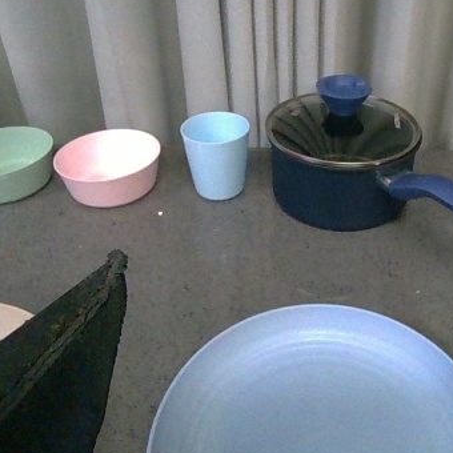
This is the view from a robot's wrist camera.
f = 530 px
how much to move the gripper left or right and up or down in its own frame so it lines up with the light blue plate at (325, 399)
0.010 m to the right / 0.267 m down.
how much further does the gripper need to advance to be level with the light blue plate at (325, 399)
About 0.164 m.
